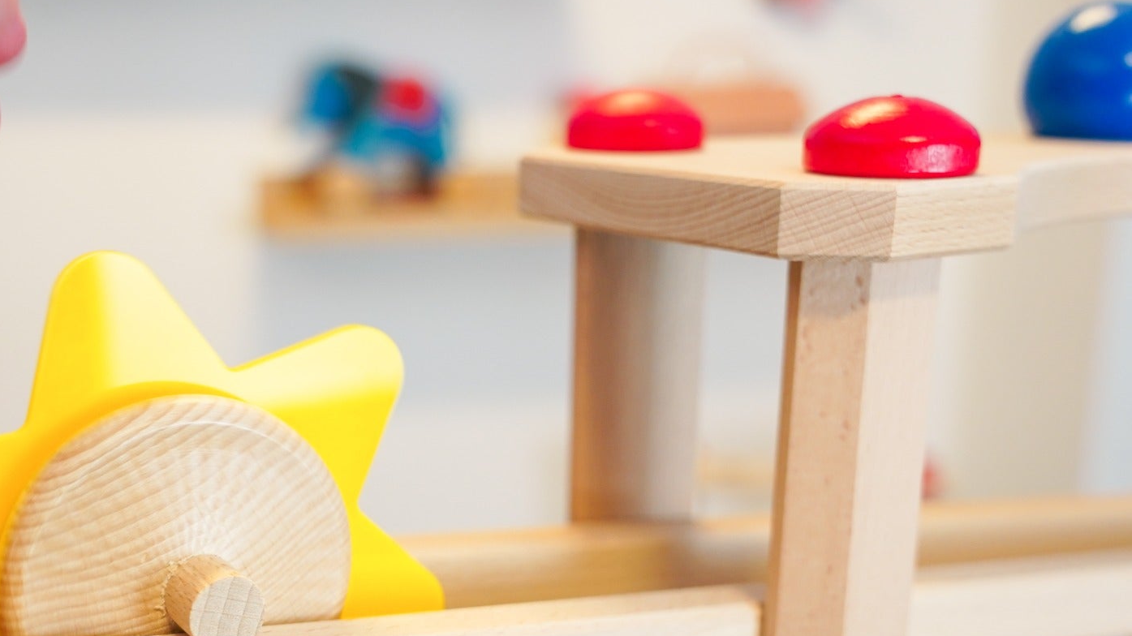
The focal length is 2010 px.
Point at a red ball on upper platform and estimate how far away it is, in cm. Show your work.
Pixel: (893, 141)
Edge pixels: (804, 141), (979, 141)
Span in the image = 979 - 804 = 175 px
Real span ≈ 3.8 cm
Depth = focal length · real span / span in the image = 2010 · 3.8 / 175 = 43.6 cm
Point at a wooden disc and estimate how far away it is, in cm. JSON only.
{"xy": [169, 523], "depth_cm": 43.5}
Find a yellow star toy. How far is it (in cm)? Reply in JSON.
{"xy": [147, 507], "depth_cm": 43.3}
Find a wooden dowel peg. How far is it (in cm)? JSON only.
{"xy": [214, 603], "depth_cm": 42.3}
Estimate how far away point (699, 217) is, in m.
0.46
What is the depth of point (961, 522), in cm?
56.6
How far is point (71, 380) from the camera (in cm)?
44.4
